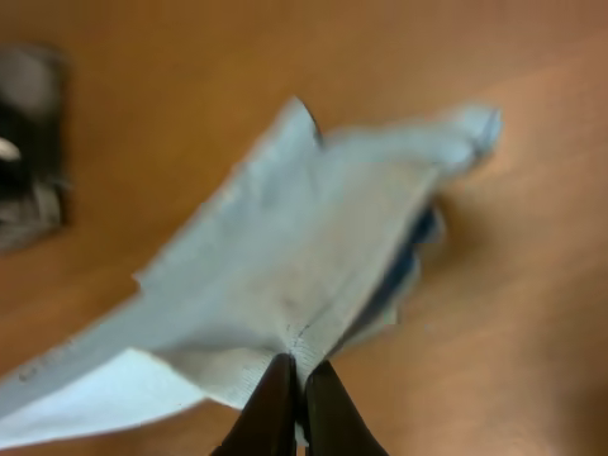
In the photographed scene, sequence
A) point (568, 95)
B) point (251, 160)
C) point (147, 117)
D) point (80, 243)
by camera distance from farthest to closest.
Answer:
point (80, 243)
point (147, 117)
point (251, 160)
point (568, 95)

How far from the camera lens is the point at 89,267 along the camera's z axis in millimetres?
620

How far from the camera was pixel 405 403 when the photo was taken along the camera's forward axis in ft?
1.322

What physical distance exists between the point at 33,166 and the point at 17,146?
0.113 ft

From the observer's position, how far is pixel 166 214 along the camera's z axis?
55.0 cm

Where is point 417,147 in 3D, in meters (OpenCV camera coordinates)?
(0.109, -0.077, 0.396)

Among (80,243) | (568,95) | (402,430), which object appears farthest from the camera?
(80,243)

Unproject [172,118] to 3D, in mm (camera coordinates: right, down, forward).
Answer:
(-176, -147, 546)

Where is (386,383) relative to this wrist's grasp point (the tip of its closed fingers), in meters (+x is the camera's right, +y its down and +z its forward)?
(0.084, 0.121, 0.317)

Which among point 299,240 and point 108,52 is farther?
point 108,52

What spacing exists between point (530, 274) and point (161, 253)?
435 millimetres

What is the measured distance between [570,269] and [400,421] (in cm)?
21.0

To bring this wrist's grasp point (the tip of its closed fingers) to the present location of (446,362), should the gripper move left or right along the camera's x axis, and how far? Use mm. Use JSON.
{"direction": "right", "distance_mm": 135}

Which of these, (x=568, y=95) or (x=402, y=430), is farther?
(x=402, y=430)

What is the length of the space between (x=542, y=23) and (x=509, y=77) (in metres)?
0.050

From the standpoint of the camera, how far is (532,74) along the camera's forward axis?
356 millimetres

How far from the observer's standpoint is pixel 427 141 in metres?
0.395

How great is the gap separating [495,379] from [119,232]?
50.8 cm

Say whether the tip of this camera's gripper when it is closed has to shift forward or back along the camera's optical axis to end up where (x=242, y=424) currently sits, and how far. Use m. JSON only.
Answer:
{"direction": "back", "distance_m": 0.033}

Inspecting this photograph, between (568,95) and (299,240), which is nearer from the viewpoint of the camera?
(568,95)

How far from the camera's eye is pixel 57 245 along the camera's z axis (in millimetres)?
656

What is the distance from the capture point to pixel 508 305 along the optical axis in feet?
1.192

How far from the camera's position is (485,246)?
0.372 m

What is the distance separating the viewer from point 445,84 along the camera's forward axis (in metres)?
0.390

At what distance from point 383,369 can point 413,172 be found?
19.7 cm

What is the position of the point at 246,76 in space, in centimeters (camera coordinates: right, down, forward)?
(-7.0, -18.3, 49.3)

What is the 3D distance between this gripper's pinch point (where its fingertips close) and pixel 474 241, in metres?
0.323
